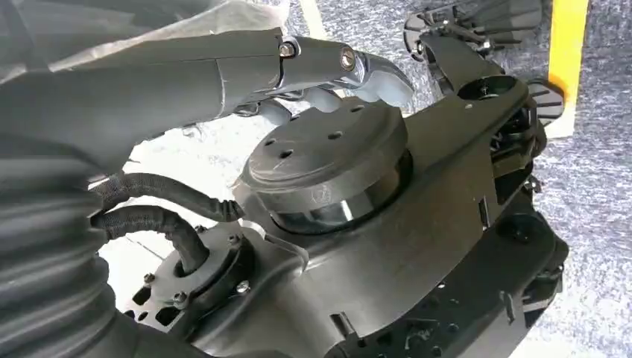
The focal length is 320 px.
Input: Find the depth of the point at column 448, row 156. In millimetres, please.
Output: ~228mm
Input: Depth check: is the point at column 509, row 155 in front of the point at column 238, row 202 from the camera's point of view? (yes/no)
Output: no
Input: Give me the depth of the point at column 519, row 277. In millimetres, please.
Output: ~325mm
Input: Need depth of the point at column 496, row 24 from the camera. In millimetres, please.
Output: ~569mm
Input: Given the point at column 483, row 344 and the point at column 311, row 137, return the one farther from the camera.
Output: the point at column 483, row 344
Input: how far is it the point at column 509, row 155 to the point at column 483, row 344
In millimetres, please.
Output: ~183mm
